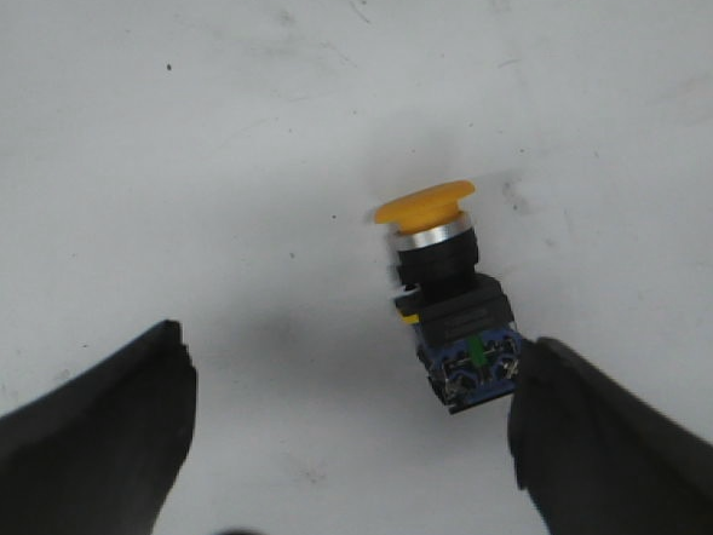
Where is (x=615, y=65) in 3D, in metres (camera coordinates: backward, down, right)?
(-0.241, -0.083, 0.107)

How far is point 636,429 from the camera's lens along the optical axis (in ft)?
0.263

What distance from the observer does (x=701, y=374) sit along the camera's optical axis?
246 millimetres

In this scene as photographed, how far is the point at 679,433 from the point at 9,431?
8.5 cm

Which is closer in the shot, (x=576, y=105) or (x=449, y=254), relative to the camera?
(x=449, y=254)

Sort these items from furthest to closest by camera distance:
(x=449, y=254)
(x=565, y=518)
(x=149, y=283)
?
(x=149, y=283)
(x=449, y=254)
(x=565, y=518)

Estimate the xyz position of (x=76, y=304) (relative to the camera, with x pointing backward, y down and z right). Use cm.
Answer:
(-23.1, 1.4, -10.7)

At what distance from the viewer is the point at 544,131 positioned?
0.240 meters

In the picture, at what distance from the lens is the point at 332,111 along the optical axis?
0.235 m

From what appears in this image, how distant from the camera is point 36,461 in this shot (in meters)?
0.072

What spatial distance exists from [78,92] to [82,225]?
0.168 ft

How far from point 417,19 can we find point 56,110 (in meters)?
0.145

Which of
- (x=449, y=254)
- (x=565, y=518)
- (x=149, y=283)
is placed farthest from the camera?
(x=149, y=283)

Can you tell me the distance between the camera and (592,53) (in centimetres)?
24.0

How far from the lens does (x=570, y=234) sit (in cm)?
24.2

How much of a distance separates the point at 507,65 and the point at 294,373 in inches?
5.93

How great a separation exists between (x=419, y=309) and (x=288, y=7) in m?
0.129

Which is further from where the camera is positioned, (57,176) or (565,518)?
(57,176)

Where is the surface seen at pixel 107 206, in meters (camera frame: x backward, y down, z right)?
(-0.231, -0.024, -0.096)

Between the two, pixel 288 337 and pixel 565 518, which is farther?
pixel 288 337

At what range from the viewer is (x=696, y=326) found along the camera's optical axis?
9.66 inches

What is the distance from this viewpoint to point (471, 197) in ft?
0.786

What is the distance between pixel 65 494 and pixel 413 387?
17.4 centimetres
